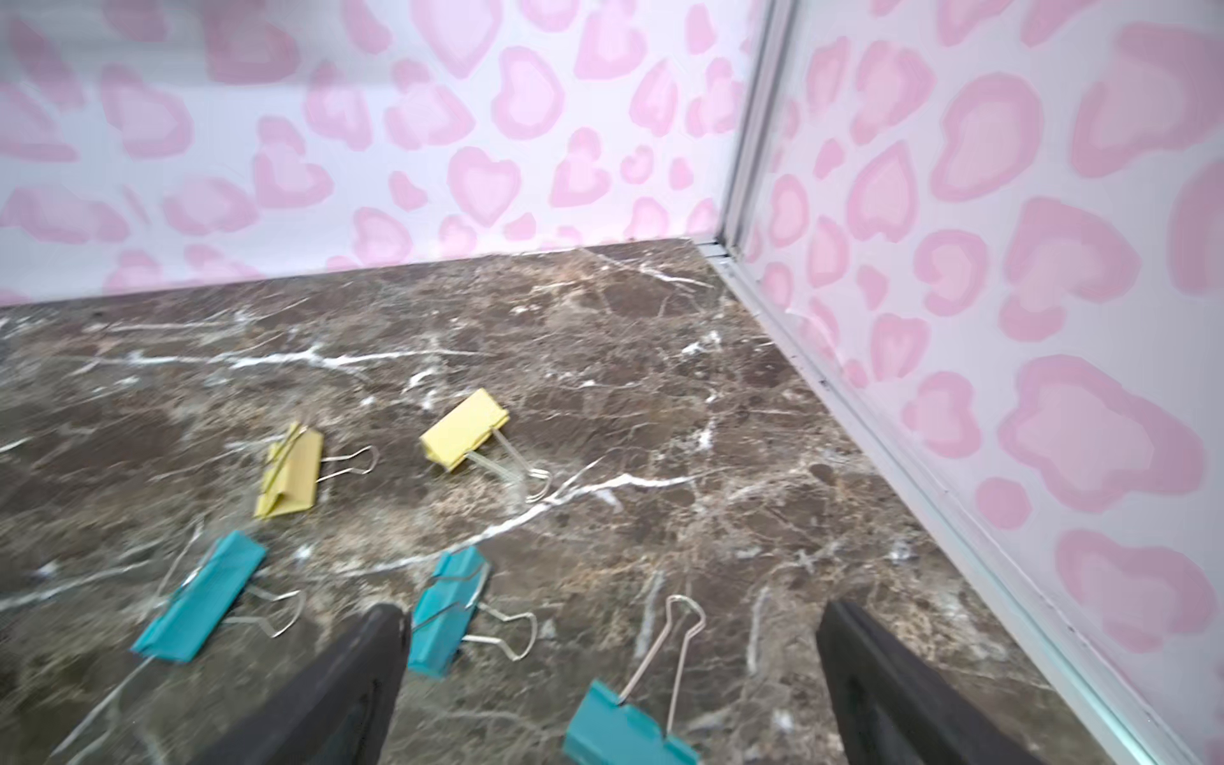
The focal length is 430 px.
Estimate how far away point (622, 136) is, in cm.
46.2
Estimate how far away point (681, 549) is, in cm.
24.3
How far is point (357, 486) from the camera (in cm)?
26.2
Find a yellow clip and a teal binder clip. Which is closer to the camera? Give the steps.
Yellow clip: at (465, 428), depth ≈ 27.7 cm
Teal binder clip: at (614, 734), depth ≈ 17.4 cm
Depths: 17.4 < 27.7
Closer: teal binder clip
